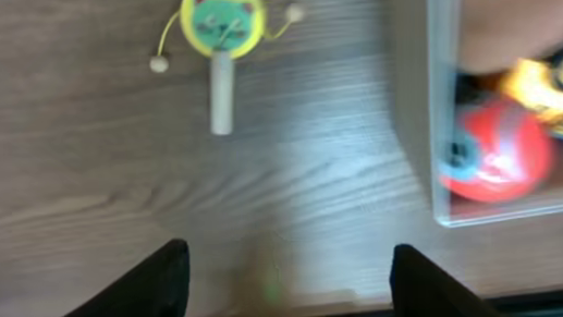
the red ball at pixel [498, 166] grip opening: 52 millimeters
